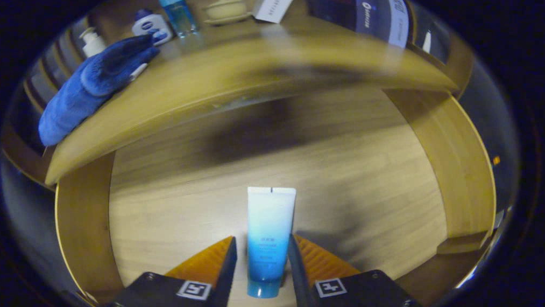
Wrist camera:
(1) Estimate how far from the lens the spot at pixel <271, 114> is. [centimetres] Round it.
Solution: 21 cm
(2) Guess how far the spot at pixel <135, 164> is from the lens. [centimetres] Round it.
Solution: 19 cm
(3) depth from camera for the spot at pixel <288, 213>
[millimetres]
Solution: 118 mm
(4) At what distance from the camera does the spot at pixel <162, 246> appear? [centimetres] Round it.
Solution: 14 cm
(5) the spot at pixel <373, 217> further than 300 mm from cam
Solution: nope
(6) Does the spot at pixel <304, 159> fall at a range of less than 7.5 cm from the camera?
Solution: nope
